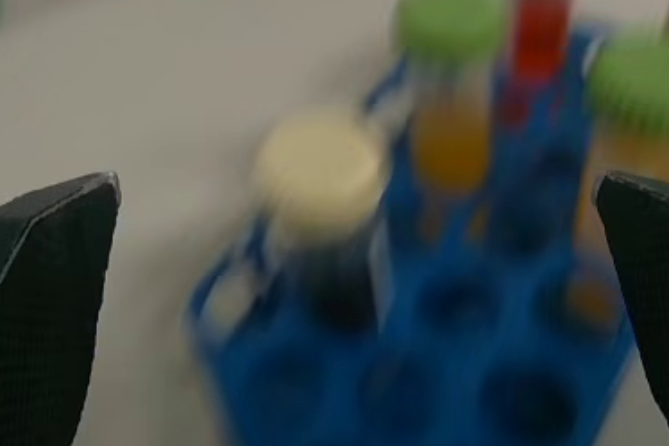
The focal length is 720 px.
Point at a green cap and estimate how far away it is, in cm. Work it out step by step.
Location: (448, 15)
Edges: (396, 19), (507, 19)
Span in pixels = 507 − 396 = 111 px
Real span ≈ 3.4 cm
Distance from the camera = focal length × real span / span in pixels = 720 × 3.4 / 111 = 22.1 cm
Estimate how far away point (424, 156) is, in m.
0.253
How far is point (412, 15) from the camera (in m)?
0.216
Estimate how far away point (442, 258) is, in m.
0.239
